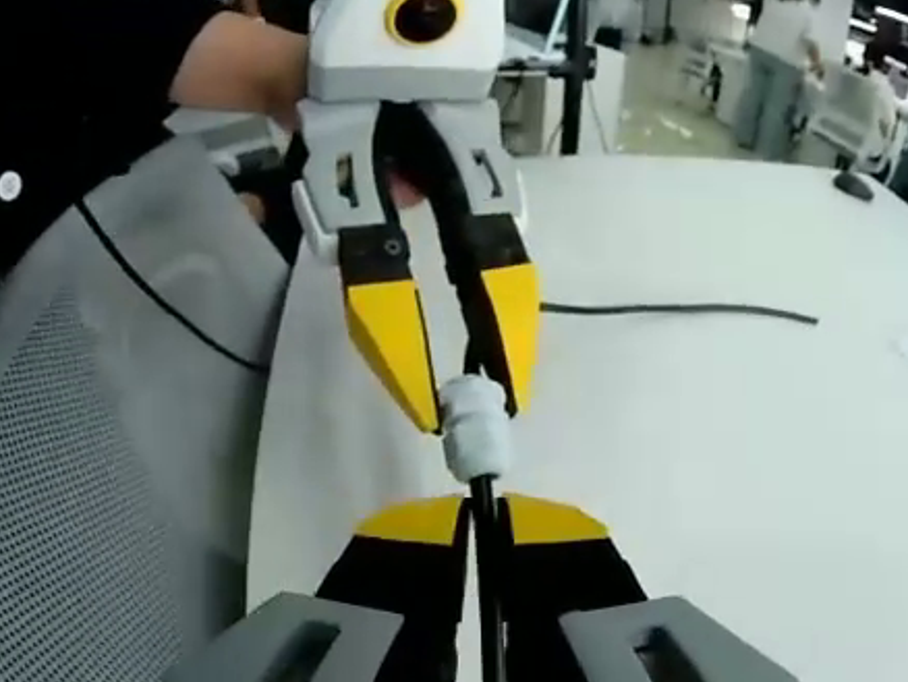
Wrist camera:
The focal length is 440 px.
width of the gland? 2.0 cm
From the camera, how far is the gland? 12.2 cm
